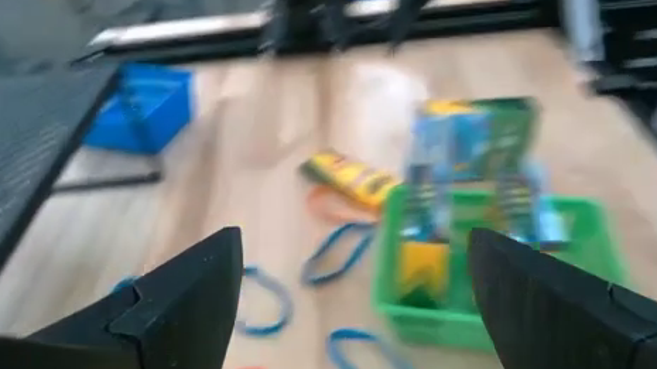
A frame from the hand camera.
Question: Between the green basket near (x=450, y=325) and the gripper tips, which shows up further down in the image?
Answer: The green basket near (x=450, y=325).

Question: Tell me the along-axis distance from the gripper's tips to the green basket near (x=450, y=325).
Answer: 5.6 inches.

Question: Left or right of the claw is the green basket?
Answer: Right.

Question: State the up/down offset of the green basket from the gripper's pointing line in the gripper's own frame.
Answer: 5.3 inches down.

